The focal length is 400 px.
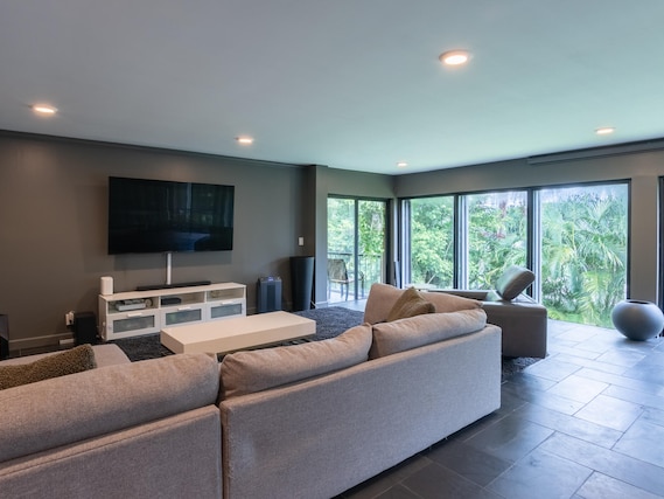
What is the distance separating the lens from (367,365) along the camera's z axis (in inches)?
79.1

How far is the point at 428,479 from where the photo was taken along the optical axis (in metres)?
2.05

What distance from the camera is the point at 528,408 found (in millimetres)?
2893

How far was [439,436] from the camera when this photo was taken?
2345 mm

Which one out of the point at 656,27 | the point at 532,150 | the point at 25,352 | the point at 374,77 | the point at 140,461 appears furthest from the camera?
the point at 532,150

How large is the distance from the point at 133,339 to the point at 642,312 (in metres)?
5.80

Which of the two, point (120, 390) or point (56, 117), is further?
point (56, 117)

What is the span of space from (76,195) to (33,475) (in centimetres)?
429

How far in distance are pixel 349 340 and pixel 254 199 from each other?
4.44 m

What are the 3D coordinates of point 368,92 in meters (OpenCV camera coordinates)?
(0.28, -1.23, 3.11)

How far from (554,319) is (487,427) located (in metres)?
3.85

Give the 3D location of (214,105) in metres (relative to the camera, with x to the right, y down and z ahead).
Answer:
(-1.02, -1.24, 3.40)

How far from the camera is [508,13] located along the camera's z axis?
1998mm

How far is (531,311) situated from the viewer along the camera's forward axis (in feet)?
12.2

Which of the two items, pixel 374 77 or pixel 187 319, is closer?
pixel 374 77

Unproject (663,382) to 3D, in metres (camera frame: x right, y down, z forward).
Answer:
(2.78, 1.12, 3.37)

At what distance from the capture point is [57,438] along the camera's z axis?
121cm

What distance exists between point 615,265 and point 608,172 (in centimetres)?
122

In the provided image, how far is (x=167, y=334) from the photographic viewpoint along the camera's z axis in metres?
3.48

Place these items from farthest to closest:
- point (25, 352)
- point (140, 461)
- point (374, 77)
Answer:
point (25, 352)
point (374, 77)
point (140, 461)

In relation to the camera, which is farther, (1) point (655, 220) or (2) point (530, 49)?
(1) point (655, 220)

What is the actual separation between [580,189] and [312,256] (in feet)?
13.1

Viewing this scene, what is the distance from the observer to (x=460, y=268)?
6.95 m
